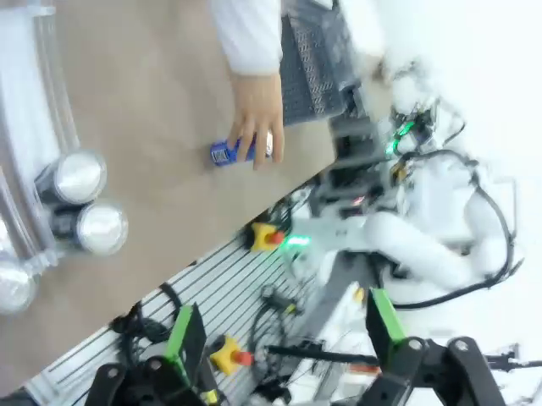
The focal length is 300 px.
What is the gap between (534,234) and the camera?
3102 mm

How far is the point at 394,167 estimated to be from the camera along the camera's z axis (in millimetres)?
2758

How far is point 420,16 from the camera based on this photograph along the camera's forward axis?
306.8 cm

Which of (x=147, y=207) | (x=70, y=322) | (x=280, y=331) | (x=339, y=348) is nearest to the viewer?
(x=70, y=322)

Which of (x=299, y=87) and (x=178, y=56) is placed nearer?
(x=178, y=56)

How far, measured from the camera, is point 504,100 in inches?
114.64

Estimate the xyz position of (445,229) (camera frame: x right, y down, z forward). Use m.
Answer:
(1.971, 0.127, 3.233)

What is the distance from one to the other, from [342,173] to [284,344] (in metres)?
2.352

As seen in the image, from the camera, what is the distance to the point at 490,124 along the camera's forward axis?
312.9 centimetres

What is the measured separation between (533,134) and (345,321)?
3.704m

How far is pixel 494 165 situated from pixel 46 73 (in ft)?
14.197

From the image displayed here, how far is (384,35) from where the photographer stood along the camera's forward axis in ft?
11.244

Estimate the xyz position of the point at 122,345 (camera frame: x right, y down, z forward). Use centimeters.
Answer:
(-31.3, 25.6, 52.9)

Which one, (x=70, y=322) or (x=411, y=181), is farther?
(x=411, y=181)

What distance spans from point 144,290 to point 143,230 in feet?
0.323

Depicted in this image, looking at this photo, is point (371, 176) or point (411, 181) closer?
point (371, 176)

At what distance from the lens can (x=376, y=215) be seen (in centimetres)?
87.0

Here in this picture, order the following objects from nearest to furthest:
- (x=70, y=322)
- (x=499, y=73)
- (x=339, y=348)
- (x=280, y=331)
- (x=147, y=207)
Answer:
(x=70, y=322), (x=147, y=207), (x=280, y=331), (x=339, y=348), (x=499, y=73)

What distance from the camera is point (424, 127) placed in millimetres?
867

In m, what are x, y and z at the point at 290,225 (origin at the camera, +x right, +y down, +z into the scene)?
(0.044, 0.022, 1.043)

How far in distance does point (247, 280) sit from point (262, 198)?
0.930 ft

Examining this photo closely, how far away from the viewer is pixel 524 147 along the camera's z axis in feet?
9.657

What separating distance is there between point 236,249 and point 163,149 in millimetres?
423
